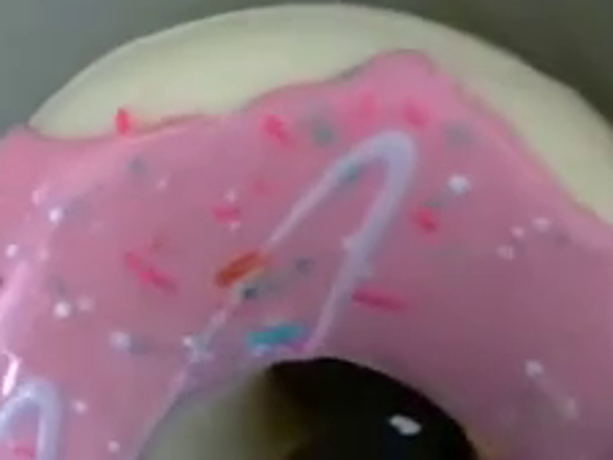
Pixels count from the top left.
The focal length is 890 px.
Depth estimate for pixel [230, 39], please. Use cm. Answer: 8.3 cm
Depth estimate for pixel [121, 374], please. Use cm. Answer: 8.3 cm
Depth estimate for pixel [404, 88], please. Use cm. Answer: 7.3 cm
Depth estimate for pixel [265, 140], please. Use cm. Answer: 7.4 cm
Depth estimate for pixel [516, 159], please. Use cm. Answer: 7.3 cm
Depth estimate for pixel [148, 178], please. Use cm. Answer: 7.7 cm
